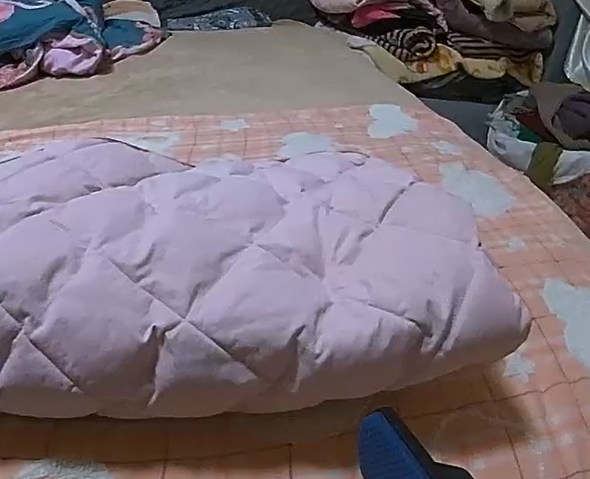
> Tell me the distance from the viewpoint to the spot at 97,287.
0.295 meters
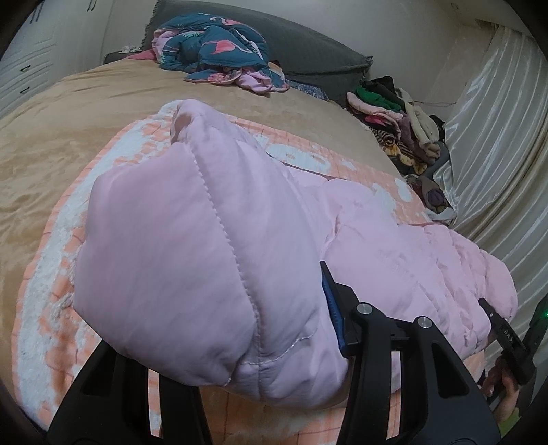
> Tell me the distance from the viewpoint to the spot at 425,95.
1.702 meters
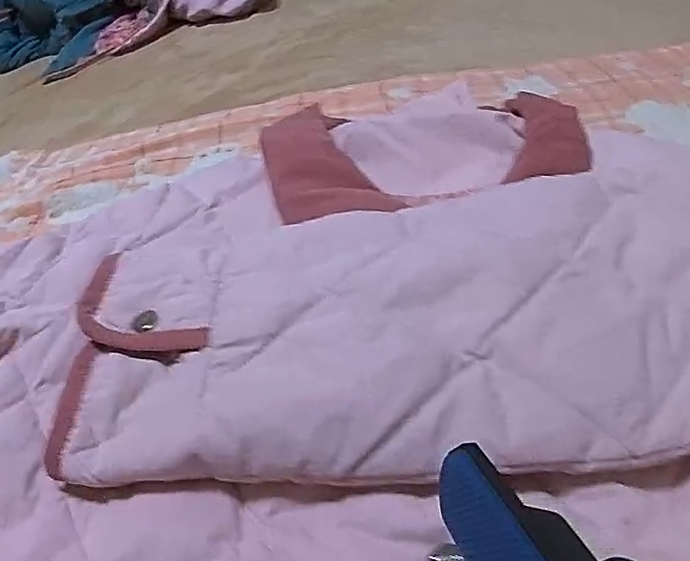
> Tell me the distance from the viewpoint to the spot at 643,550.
0.176 meters
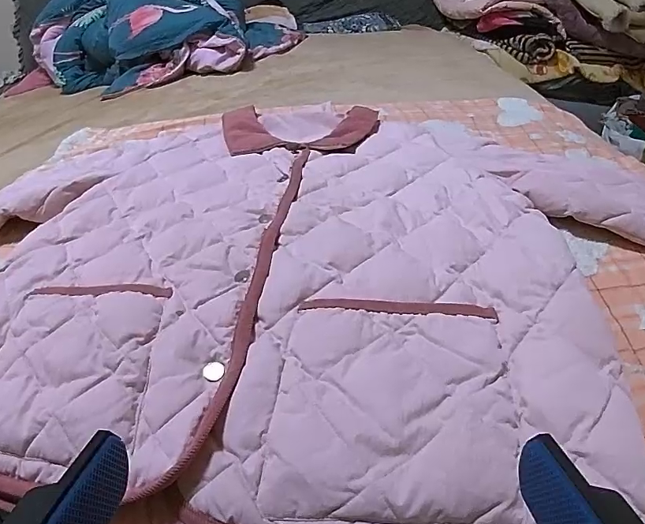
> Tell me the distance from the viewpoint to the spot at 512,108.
0.867 meters
